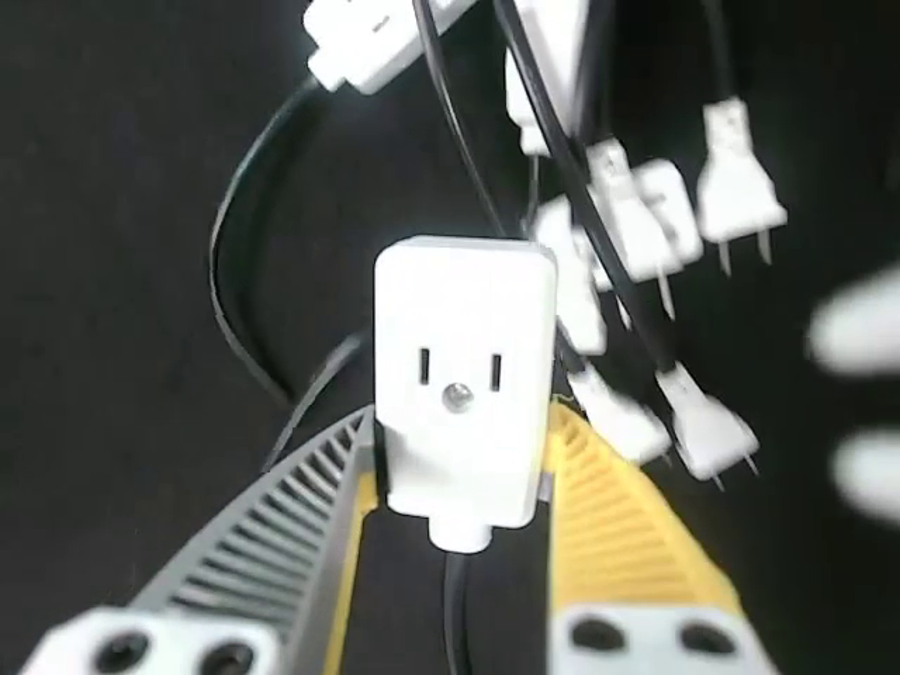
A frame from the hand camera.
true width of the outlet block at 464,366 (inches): 1.3
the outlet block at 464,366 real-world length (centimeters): 6.4
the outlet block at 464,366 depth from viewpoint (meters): 0.117
